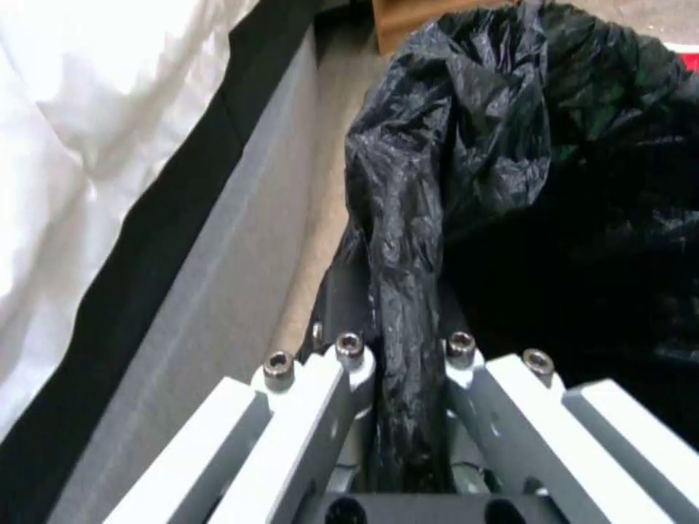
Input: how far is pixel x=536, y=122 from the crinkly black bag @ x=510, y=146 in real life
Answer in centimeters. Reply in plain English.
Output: I'd say 1.3 cm.
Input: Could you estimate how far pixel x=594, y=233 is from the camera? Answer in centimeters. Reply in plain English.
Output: 17.3 cm or so.
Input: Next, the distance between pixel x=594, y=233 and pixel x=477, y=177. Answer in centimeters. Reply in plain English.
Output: Looks like 9.0 cm.
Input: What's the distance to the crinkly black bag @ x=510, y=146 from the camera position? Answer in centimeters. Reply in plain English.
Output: 12.7 cm, roughly.
